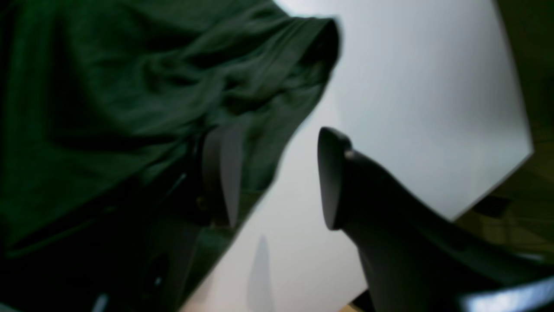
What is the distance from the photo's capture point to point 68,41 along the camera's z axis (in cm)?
14.8

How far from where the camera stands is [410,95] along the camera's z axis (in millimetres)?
336

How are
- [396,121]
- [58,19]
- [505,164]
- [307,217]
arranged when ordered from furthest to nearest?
[505,164], [396,121], [307,217], [58,19]

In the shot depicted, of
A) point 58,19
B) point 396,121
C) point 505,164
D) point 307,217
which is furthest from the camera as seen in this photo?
point 505,164

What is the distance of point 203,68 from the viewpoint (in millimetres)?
190

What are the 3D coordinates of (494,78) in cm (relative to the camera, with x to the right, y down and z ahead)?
(46.9, -16.8, 50.5)

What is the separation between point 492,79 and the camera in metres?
0.496

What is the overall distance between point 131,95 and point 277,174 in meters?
0.127

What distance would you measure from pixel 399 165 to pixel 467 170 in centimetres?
18.1

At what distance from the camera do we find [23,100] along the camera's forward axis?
0.139 metres

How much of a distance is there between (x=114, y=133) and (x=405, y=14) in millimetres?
401

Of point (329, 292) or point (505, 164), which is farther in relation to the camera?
point (505, 164)

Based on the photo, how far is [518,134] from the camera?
20.97 inches

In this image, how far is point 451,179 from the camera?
1.197 ft

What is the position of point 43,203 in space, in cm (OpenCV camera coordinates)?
(-14.0, 2.8, 14.0)

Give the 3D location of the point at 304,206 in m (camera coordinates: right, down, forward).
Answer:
(0.025, 0.047, 0.222)

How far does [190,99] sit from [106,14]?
0.076 meters

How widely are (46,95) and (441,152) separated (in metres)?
0.451

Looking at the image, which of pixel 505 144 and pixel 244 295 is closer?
pixel 244 295

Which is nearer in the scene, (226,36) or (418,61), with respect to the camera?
(226,36)

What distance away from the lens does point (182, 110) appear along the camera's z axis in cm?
17.7

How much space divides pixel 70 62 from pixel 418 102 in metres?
0.392

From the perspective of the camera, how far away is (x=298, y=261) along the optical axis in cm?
21.2
